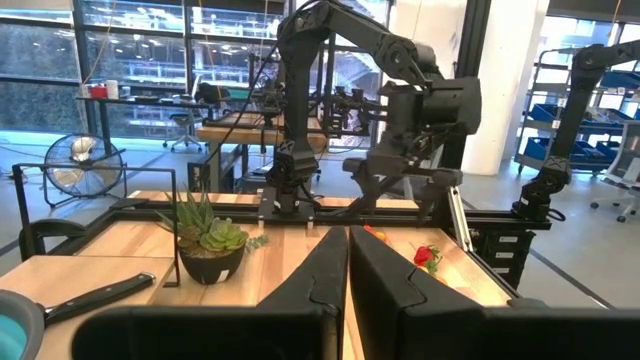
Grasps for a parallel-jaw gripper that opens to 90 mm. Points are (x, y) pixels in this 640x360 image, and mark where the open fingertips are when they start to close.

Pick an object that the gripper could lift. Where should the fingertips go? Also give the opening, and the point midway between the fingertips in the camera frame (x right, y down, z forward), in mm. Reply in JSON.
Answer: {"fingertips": [[409, 257], [444, 266]], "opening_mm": 64, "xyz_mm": [193, 144, 595]}

